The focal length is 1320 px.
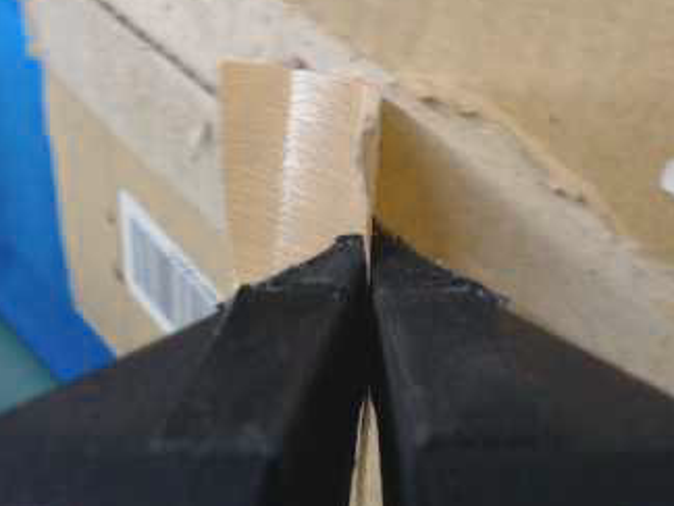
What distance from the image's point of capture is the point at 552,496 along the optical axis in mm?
69

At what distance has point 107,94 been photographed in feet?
0.74

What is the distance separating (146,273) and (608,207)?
12.0 centimetres

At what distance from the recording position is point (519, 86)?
5.45 inches

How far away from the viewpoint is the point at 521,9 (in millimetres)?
135

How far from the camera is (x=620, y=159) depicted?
0.423 ft

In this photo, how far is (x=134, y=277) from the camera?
0.24m

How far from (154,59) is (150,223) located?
3.3cm

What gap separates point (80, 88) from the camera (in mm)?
235

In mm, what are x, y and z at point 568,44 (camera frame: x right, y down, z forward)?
(23, -21, 131)

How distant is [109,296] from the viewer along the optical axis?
0.842 feet

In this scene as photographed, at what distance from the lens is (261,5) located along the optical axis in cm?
17.6

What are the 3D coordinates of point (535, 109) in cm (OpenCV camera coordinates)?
(2.1, -1.5, 13.7)

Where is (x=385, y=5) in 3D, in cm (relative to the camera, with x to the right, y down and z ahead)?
(0.6, -2.9, 15.3)

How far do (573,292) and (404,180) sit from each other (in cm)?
4.0

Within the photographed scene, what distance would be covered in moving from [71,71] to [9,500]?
0.17m
